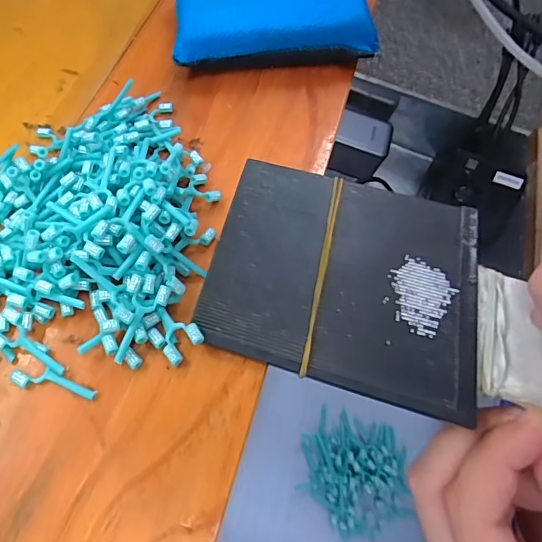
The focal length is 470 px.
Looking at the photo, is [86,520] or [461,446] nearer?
[86,520]

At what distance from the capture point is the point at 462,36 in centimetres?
152.6

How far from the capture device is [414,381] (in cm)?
19.4

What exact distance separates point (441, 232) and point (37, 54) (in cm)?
25.6

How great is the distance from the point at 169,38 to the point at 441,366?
0.24 metres

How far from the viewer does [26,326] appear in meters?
0.18

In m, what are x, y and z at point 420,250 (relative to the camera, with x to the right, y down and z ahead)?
(0.063, -0.012, 0.218)

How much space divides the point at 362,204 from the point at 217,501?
136 mm

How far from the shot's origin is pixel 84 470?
17.3 cm

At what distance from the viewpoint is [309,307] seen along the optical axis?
20.2 cm

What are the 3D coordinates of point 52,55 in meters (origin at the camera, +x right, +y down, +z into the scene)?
(-0.138, -0.137, 0.260)

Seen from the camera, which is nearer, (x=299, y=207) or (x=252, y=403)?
(x=252, y=403)

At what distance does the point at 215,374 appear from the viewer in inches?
7.54

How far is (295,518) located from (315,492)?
25mm

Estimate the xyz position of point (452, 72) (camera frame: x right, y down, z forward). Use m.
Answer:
(0.550, -0.626, 1.462)

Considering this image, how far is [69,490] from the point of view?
17.0cm

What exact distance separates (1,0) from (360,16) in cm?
25.0

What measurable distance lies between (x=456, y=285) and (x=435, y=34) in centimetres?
162.3

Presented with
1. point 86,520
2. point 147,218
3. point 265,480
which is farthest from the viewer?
point 265,480

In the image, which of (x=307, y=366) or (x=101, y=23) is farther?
(x=101, y=23)

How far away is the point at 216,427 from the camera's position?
0.18m

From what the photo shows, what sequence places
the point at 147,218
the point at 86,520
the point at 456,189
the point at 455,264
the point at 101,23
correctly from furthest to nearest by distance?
the point at 456,189
the point at 101,23
the point at 455,264
the point at 147,218
the point at 86,520

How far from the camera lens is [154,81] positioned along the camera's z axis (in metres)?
0.26
